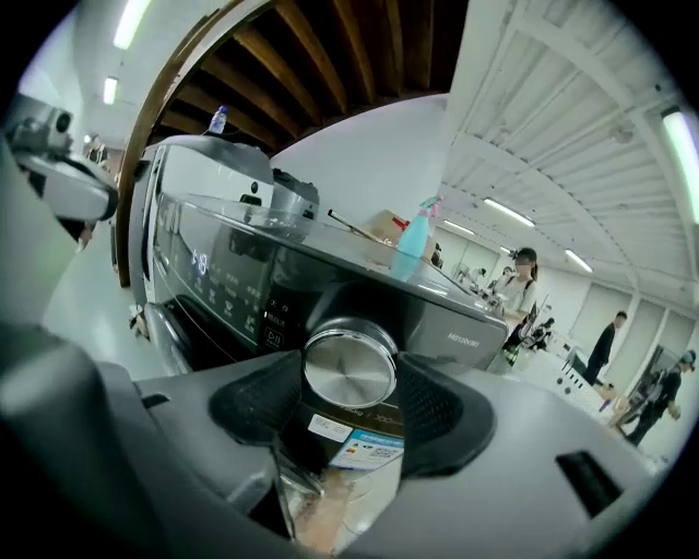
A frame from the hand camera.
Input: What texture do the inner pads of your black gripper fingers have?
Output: They have a fine, dotted or grid-like texture.
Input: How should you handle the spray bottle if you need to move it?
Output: Hold it upright and avoid squeezing the trigger.
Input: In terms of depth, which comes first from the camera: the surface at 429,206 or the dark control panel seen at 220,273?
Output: The dark control panel seen at 220,273
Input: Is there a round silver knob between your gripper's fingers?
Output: Yes, there is.
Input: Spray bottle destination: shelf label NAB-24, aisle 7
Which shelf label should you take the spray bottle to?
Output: NAB-24
